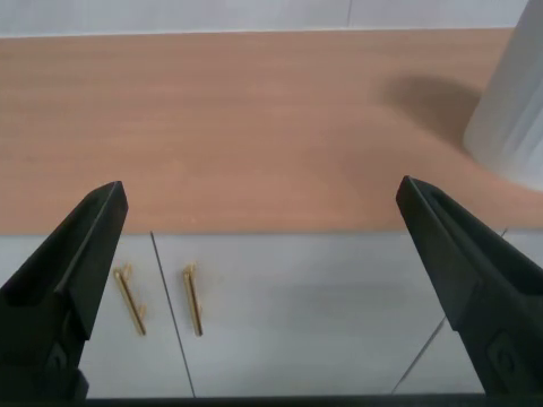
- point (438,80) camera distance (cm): 63
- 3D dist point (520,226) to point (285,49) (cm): 52
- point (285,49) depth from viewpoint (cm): 73
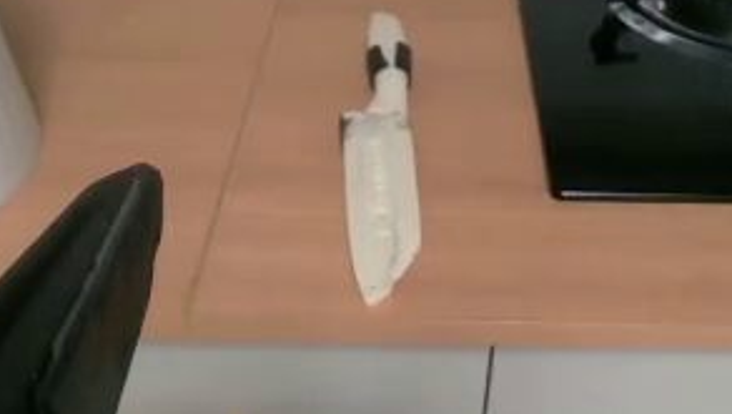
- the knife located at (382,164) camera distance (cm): 49
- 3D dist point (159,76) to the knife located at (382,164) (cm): 19
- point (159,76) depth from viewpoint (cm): 58
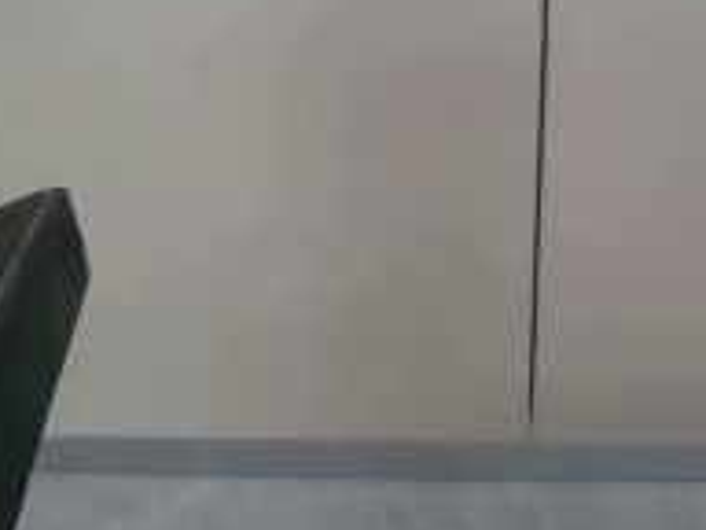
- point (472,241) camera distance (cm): 67
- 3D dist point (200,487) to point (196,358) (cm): 22
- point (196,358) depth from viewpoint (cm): 76
